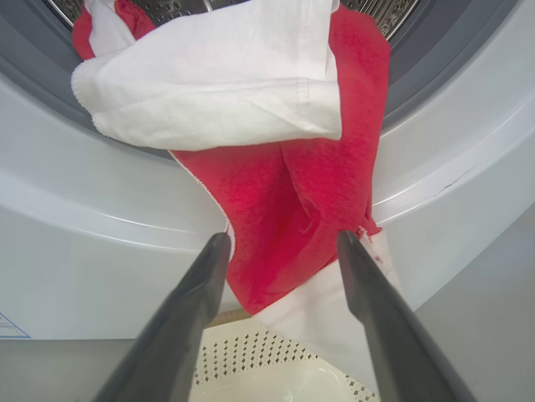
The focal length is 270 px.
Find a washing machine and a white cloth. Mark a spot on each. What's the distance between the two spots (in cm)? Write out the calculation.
Washing machine: at (73, 221), depth ≈ 20.3 cm
White cloth: at (249, 85), depth ≈ 11.6 cm
Gap across the image ≈ 15.8 cm
Depth gap = 20.3 - 11.6 = 8.7 cm
Total distance = sqrt(gap across the image^2 + depth gap^2) = sqrt(15.8^2 + 8.7^2) = 18.0 cm
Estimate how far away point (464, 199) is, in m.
0.232
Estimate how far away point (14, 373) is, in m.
0.324
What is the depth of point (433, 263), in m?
0.310
